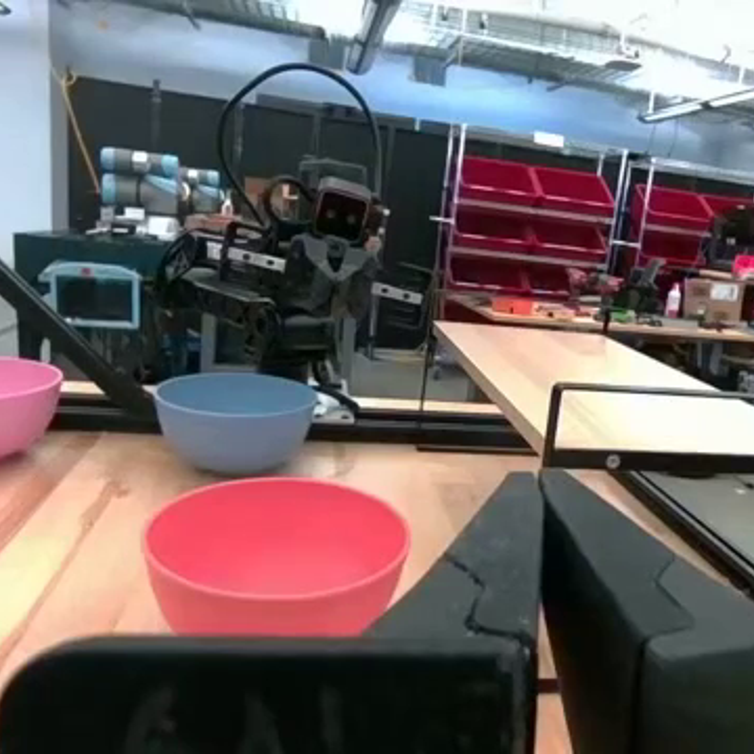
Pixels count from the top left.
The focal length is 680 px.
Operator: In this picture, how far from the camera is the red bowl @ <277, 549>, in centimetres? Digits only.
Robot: 44.6
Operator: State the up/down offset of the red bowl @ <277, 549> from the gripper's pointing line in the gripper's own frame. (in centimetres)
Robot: down by 20.5
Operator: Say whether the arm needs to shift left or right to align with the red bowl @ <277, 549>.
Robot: left
